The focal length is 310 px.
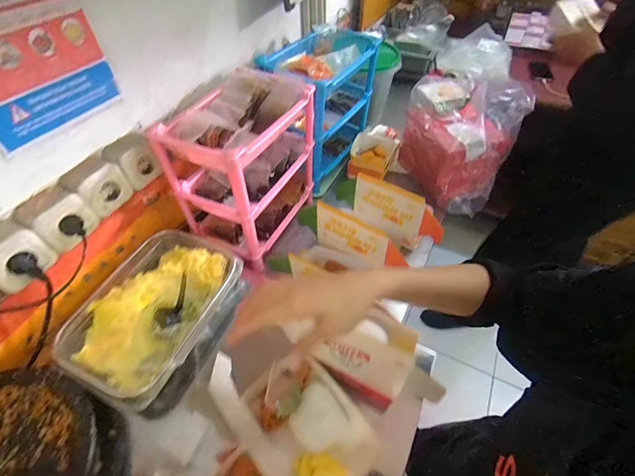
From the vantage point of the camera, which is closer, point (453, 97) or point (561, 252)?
point (453, 97)

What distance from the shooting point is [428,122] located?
860 mm

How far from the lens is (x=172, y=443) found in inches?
21.82

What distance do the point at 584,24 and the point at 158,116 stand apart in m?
0.995

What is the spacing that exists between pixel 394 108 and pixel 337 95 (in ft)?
1.906

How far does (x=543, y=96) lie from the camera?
130.1 centimetres

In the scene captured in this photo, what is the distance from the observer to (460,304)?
36.9cm

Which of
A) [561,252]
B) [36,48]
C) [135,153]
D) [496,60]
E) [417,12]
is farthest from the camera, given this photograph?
[417,12]

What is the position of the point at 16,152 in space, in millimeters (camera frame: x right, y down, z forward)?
(-443, -126, 463)

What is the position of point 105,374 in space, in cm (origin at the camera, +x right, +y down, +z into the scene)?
(-33.0, 21.3, 49.0)

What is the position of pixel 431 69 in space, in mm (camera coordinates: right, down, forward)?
(461, -686, 1279)

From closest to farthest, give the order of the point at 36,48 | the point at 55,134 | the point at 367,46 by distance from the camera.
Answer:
the point at 36,48
the point at 55,134
the point at 367,46

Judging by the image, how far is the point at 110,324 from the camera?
20.92 inches

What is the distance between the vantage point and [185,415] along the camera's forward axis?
0.578 m

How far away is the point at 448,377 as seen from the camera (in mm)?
663

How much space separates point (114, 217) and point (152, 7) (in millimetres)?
422

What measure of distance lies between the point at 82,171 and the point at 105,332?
280mm

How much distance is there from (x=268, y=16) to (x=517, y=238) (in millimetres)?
974

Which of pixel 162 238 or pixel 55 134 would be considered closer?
pixel 55 134

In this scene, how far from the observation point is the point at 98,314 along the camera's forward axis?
0.544m

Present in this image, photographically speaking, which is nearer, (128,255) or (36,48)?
(36,48)

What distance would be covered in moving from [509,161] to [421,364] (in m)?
0.656

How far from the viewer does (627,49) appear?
65.9 centimetres
